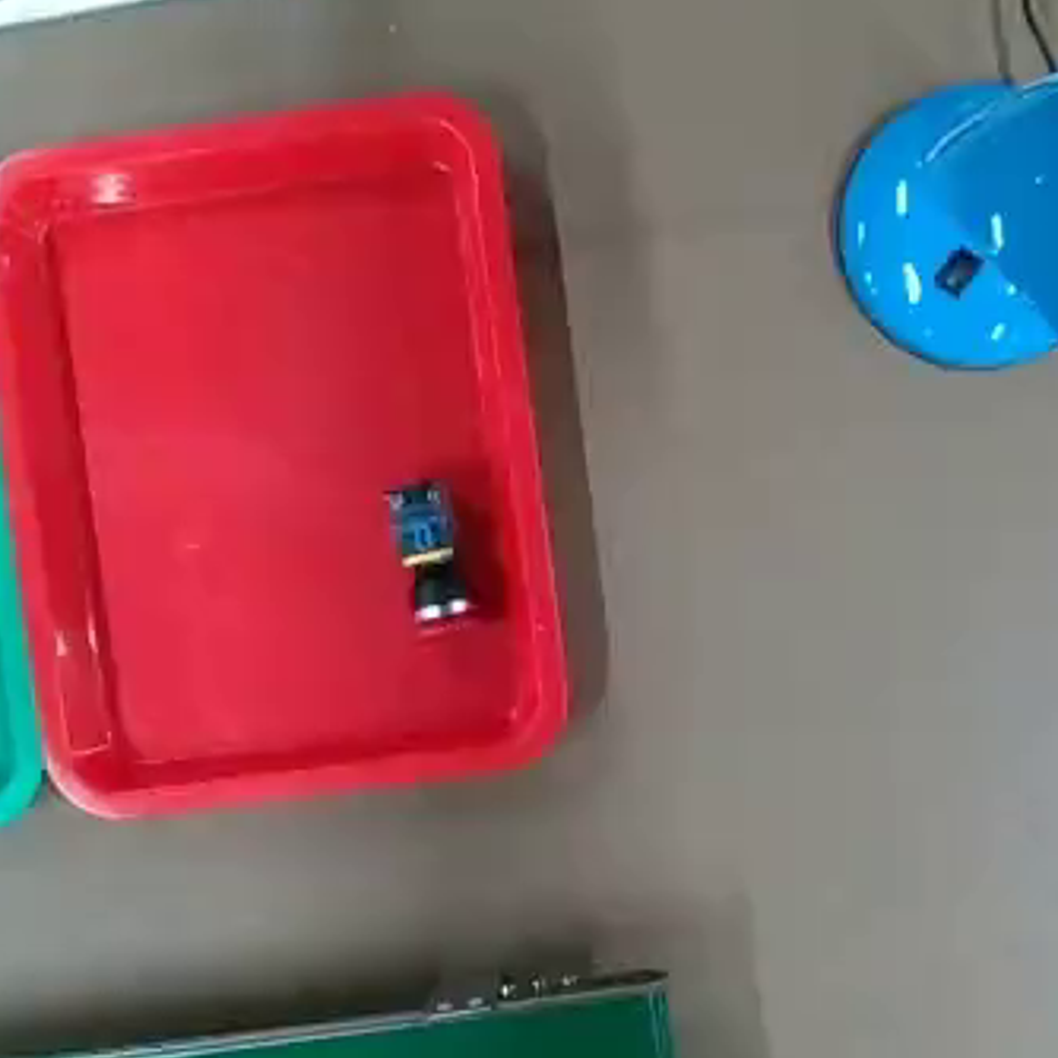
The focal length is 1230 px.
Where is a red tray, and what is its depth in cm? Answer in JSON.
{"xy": [258, 318], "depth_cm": 62.5}
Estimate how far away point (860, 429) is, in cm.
62.1
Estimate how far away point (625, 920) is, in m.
0.634
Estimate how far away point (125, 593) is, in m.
0.633
